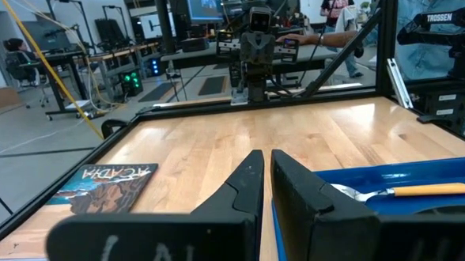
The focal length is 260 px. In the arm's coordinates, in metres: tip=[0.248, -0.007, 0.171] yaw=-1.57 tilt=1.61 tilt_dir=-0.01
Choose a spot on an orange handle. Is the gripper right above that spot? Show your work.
Orange handle: at (454, 188)
Going straight down, the gripper lands: below the image
Error right in the image: about 0.252 m
Error up in the image: about 0.196 m
Image right, in the arm's axes = (cos(yaw), sin(yaw)) = (cos(-1.57), sin(-1.57)) = (0.001, -1.000)
Image up, in the arm's axes = (-sin(yaw), cos(yaw)) = (1.000, 0.001)
Move = error right * image right + error up * image up = 0.252 * (0.001, -1.000) + 0.196 * (1.000, 0.001) = (0.196, -0.252) m
Target = tip + move = (0.248, -0.007) + (0.196, -0.252) = (0.444, -0.259) m
Length of the move = sqrt(0.196^2 + (-0.252)^2) = 0.319 m
Lined up (within 0.02 m)? 0.319 >= 0.02, so no
